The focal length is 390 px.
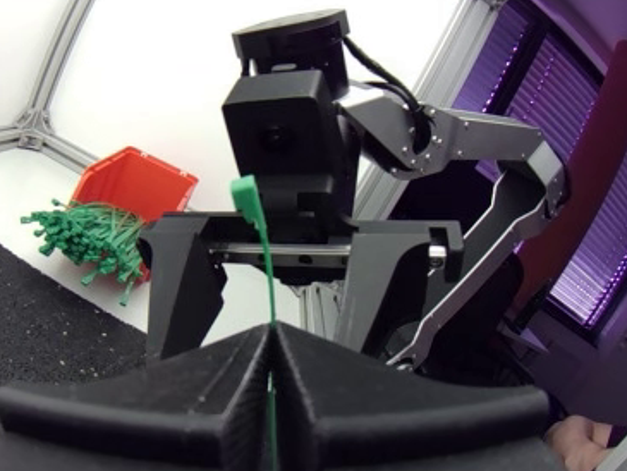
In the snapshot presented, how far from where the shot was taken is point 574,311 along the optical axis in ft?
9.32

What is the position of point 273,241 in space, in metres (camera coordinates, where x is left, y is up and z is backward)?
(0.018, -0.003, -0.181)

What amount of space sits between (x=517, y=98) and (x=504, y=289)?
164.7 centimetres

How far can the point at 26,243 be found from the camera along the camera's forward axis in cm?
42.0

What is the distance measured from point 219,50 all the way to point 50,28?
0.37 m

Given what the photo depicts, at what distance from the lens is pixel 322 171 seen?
17.6 centimetres

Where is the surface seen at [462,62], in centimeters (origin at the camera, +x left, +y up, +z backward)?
(-30.5, 33.7, -68.1)

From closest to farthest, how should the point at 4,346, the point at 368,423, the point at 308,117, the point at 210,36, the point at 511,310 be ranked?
the point at 368,423, the point at 308,117, the point at 4,346, the point at 210,36, the point at 511,310

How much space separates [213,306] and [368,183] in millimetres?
590

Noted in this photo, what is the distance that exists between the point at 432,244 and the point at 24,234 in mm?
523

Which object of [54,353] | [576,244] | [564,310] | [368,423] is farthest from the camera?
[564,310]

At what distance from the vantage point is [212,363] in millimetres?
69

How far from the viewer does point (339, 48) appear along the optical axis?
0.683ft

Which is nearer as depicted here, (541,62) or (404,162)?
(404,162)

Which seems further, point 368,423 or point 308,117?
point 308,117

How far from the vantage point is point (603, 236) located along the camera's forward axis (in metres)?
2.64

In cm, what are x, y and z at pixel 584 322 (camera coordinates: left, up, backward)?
(-251.3, -79.4, -288.1)

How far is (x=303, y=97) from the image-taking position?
5.92 inches

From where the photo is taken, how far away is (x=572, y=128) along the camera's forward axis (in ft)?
7.84

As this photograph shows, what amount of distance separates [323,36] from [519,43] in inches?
109.96

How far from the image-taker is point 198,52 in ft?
2.21

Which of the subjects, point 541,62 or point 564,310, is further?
point 564,310

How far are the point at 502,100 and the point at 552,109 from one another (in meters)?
0.48
